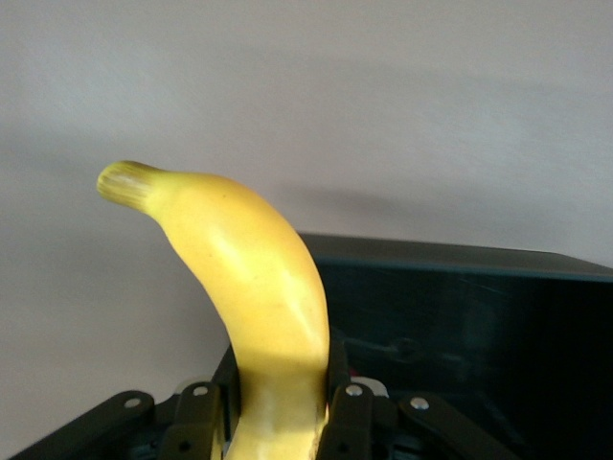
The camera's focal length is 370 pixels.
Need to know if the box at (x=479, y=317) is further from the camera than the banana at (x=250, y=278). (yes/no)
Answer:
Yes
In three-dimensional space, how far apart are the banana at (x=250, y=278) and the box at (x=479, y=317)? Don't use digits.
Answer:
Thirty-two centimetres
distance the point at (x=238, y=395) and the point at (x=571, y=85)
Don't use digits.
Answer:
Thirty-seven centimetres
